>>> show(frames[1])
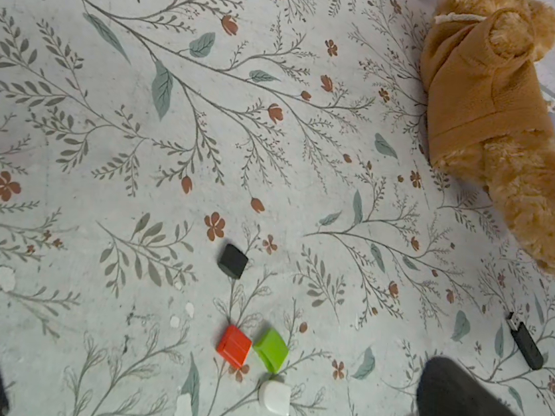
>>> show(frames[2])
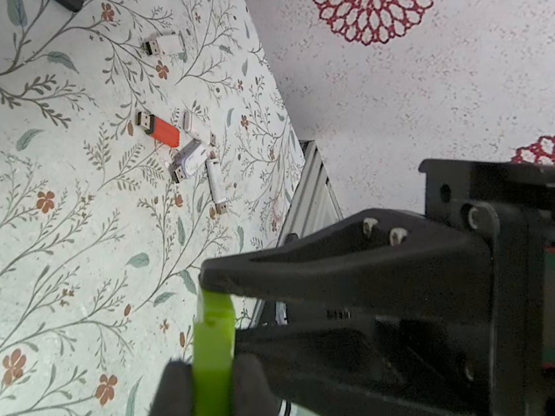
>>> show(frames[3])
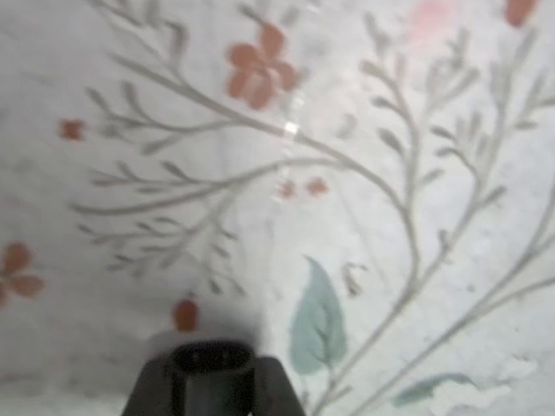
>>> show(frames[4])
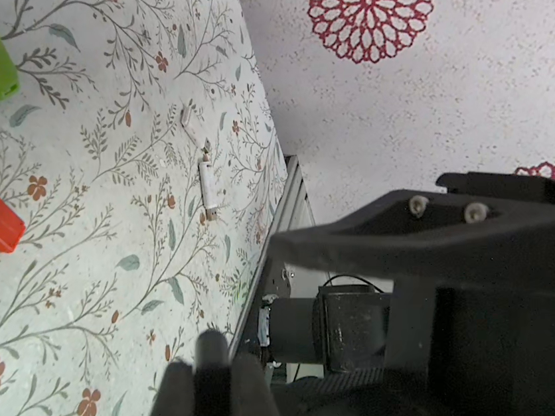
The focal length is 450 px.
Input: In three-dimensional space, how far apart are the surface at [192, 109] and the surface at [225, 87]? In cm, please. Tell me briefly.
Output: Just about 9.0 cm.
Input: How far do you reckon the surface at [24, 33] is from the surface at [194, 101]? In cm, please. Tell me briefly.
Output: 20.0 cm
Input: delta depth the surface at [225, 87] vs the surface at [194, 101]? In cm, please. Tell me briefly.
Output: Depth difference is 6.8 cm.
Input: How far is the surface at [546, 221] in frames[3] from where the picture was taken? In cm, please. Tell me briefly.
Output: Close to 10.8 cm.
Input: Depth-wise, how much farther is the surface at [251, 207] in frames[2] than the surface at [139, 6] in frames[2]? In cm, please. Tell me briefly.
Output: Estimated 14.9 cm.
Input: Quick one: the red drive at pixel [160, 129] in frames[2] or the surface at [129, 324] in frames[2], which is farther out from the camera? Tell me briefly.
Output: That's the red drive at pixel [160, 129] in frames[2].
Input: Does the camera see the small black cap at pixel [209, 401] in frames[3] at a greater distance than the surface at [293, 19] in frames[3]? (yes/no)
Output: yes
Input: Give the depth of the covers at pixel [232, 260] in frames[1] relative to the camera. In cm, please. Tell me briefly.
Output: Its depth is about 29.3 cm.
